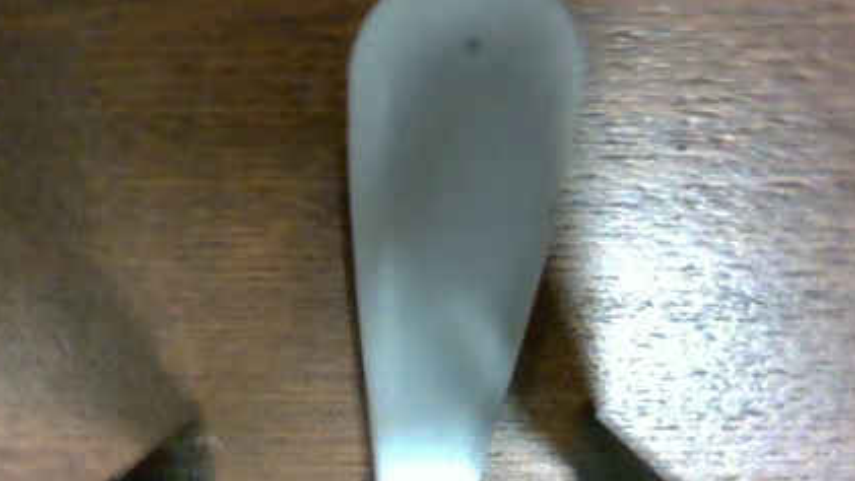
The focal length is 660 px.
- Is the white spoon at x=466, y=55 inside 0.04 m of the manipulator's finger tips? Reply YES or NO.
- NO
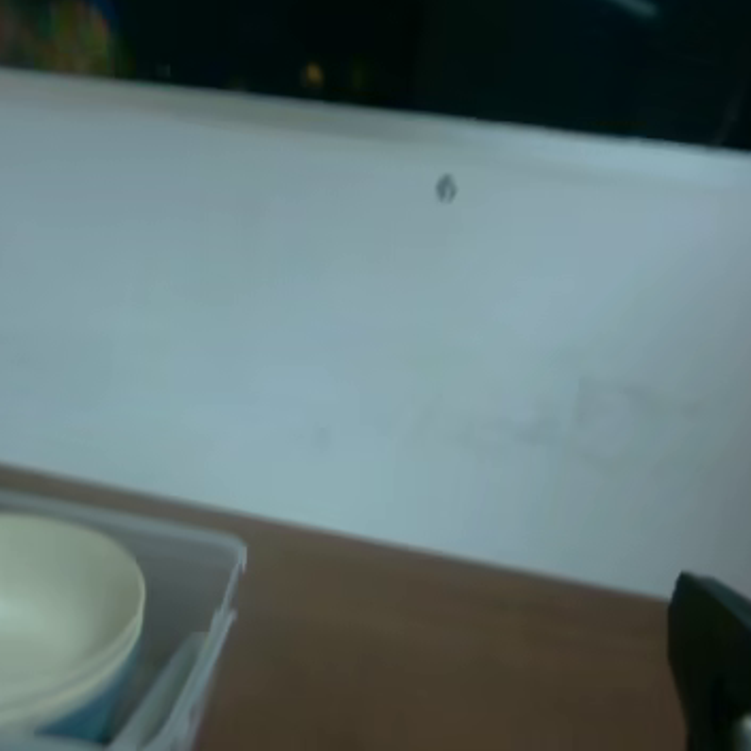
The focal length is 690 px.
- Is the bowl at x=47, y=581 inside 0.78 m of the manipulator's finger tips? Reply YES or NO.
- YES
